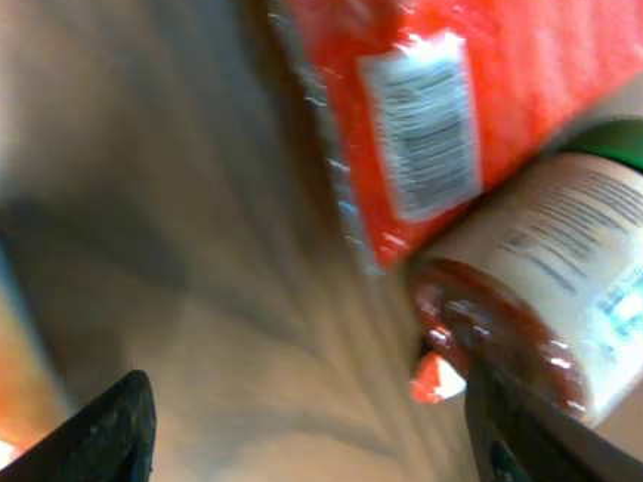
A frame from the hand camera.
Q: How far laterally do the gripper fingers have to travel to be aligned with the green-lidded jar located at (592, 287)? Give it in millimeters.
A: 75mm to the right, roughly.
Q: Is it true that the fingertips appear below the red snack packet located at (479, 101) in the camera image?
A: Yes.
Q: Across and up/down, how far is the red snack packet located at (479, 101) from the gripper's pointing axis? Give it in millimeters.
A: Move the gripper 42mm to the right and 52mm up.
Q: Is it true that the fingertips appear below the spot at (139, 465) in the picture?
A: No.
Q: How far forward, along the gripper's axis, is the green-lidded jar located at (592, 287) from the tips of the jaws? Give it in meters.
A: The green-lidded jar located at (592, 287): 0.034m.
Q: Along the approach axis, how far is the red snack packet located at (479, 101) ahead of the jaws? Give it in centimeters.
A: That'd be 4.3cm.
